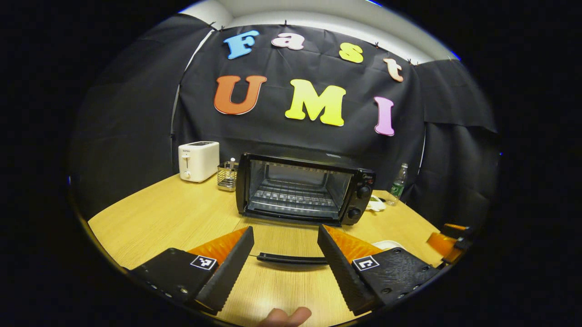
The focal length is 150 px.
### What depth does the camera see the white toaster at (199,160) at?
44.5 centimeters

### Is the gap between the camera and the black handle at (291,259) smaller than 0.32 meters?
yes

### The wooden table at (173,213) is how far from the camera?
26.3 centimeters

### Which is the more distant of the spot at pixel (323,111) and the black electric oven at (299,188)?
the spot at pixel (323,111)

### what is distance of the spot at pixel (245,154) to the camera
29.0 centimeters

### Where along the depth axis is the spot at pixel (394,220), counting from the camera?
35.9 centimeters

